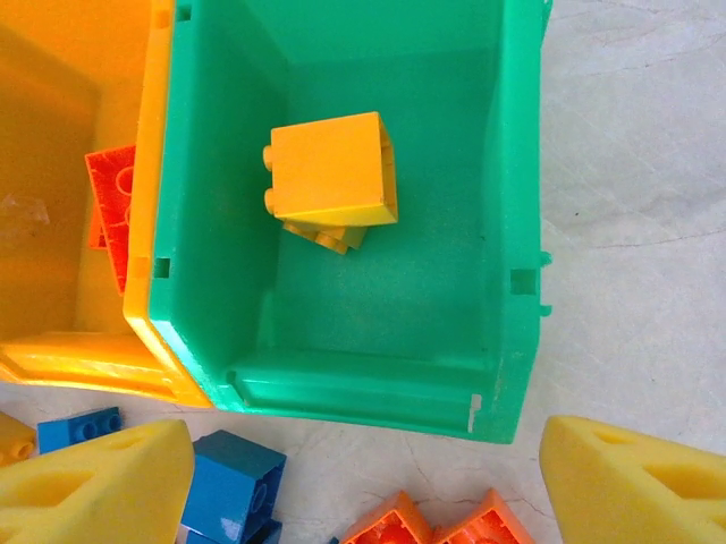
[request] Which one is closer to the lens, pixel (638, 466) or pixel (143, 170), in this image?
[reply] pixel (638, 466)
[request] Farther one, pixel (142, 145) or pixel (298, 498)?
[reply] pixel (298, 498)
[request] What is the depth value of pixel (640, 61)?
[reply] 0.186 metres
